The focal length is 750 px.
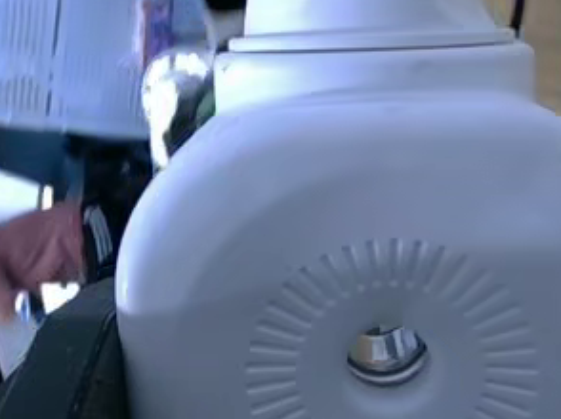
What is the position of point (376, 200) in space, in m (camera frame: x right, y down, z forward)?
(0.009, -0.001, 0.071)

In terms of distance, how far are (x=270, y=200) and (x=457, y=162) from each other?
0.018 meters

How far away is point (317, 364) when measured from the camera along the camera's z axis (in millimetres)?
75

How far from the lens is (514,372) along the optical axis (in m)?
0.074

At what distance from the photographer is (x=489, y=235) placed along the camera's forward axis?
7.1 cm

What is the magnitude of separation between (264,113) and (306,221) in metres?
0.012

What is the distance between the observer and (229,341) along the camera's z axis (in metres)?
0.074

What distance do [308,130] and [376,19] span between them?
0.56 inches

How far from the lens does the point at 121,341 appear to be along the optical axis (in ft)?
0.258

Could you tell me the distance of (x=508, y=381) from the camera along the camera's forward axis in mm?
75

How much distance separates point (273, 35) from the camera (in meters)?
0.078

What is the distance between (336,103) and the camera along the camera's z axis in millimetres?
72

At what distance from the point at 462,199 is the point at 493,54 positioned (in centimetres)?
1.6

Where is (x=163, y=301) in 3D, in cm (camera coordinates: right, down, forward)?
(-1.1, 0.9, 7.4)

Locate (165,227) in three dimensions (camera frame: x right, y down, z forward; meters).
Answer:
(-0.011, 0.002, 0.073)

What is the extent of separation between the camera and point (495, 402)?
0.248 ft
